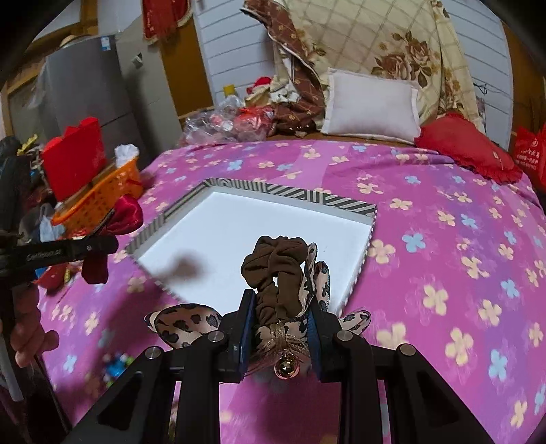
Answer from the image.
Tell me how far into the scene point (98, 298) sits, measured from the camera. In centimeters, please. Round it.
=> roughly 26 cm
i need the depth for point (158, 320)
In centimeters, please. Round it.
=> roughly 9 cm
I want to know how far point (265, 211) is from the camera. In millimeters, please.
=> roughly 344 mm
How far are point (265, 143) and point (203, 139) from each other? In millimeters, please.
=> roughly 311 mm
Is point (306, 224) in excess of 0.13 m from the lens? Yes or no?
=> yes
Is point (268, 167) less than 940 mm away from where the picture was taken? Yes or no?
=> yes
